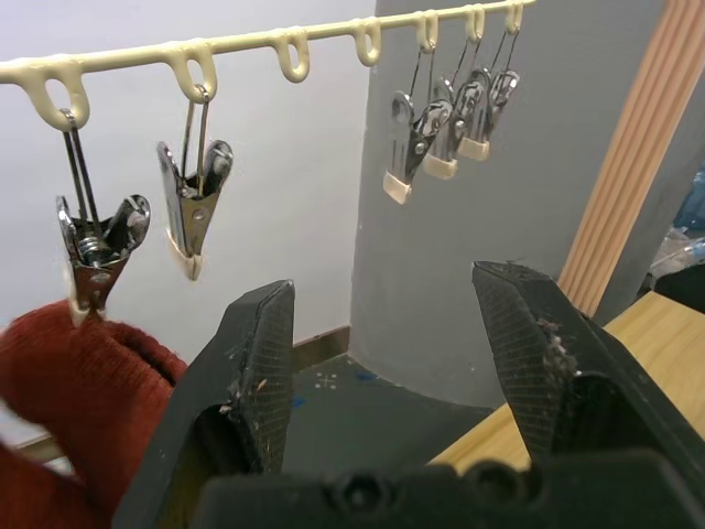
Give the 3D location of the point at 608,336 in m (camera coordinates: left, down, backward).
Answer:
(-0.041, 0.012, -0.069)

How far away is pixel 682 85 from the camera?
1.139 feet

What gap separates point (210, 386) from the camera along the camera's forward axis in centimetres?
6.7

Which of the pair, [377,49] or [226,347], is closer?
[226,347]

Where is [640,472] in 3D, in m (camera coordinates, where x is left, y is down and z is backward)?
(-0.034, 0.025, -0.051)

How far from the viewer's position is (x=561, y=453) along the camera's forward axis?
6.9cm

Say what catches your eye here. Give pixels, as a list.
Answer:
- clipped red sock (76, 386)

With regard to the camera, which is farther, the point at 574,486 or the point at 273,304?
the point at 273,304

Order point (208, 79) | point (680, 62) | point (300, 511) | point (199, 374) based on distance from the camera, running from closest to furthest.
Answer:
point (300, 511)
point (199, 374)
point (208, 79)
point (680, 62)

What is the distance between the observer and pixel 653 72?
37.7 cm

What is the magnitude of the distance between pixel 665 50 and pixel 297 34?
0.383 metres

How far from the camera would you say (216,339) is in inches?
3.02

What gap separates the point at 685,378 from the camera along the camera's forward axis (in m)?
0.387

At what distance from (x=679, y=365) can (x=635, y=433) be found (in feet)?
1.430

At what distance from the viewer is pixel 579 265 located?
0.448m

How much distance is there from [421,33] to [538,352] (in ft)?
0.489

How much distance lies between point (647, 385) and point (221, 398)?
6.3 centimetres

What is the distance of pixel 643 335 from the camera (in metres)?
0.437
